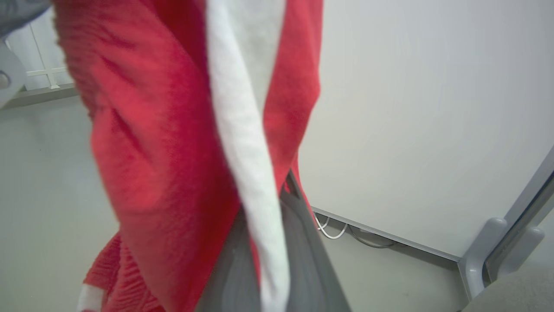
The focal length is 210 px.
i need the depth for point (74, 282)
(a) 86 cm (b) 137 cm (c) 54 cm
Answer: c
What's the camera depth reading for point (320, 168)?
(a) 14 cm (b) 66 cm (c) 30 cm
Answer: b
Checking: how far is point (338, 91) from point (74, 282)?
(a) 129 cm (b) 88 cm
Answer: b
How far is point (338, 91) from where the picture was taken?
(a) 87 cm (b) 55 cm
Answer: b
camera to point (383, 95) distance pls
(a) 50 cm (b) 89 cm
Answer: a
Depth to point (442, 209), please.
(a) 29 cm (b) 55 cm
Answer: b
